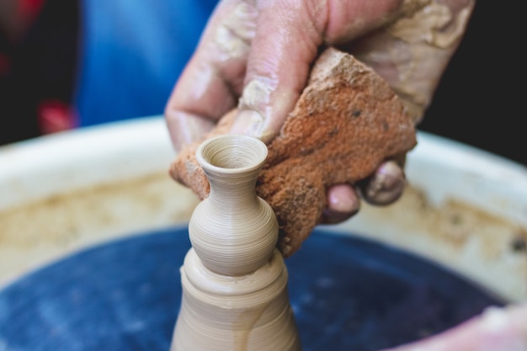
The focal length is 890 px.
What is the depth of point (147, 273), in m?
0.719
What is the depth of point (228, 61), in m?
0.620
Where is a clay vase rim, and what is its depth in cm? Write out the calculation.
Pixel: (227, 147)
Opposite edges: (195, 155), (268, 151)
Span in the image = √((268 − 195)² + (155 − 151)²) = 73 px
True span ≈ 3.9 cm
Distance from the camera = focal length × true span ÷ span in the image = 890 × 3.9 ÷ 73 = 47.5 cm
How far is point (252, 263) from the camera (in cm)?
48.5
